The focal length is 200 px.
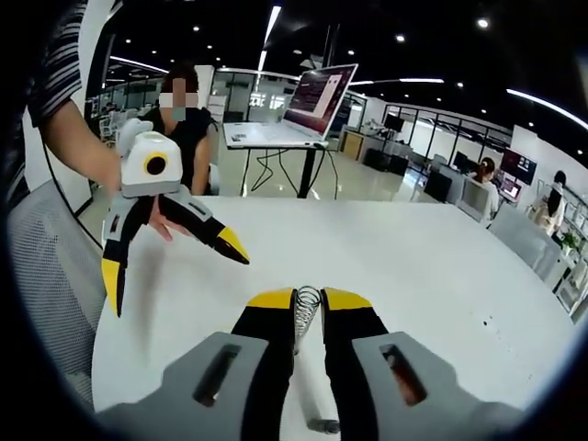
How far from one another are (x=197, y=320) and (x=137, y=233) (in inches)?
9.09

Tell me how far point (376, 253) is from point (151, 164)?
0.421 metres

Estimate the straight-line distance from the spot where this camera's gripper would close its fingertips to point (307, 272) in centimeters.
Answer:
18.5

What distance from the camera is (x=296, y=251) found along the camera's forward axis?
35.2 cm

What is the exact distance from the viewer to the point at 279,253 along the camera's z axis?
33.7 cm

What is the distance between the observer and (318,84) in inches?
22.61

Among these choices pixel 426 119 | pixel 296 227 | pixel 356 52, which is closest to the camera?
pixel 296 227

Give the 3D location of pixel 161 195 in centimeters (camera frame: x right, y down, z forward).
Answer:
(-17.2, -1.8, 19.2)

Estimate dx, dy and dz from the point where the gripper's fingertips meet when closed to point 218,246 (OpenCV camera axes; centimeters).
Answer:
(-9.9, -2.0, 7.8)

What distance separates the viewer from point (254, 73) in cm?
439.5

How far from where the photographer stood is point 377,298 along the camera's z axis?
0.275m

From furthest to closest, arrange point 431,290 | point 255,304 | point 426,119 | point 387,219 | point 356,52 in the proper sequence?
point 426,119
point 356,52
point 387,219
point 431,290
point 255,304

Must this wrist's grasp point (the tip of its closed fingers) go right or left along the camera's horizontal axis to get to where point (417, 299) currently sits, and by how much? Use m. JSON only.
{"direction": "right", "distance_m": 0.202}

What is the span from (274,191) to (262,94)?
3.894 meters

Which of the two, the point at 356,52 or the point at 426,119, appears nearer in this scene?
the point at 356,52

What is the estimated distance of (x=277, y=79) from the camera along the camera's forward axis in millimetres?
4552

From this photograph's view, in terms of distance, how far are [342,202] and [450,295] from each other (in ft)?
1.374

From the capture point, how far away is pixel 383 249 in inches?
16.18

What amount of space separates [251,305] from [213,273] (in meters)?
0.206

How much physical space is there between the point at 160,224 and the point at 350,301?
0.269m

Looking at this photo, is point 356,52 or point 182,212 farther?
point 356,52

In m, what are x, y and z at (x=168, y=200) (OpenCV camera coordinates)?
(-0.161, -0.011, 0.194)

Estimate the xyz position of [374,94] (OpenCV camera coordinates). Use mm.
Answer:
(2217, -3572, 4966)

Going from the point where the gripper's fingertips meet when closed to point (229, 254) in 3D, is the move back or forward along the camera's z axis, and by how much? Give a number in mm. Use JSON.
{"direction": "forward", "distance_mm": 80}

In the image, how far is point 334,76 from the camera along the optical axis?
49.8 centimetres

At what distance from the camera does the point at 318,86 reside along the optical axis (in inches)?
22.52
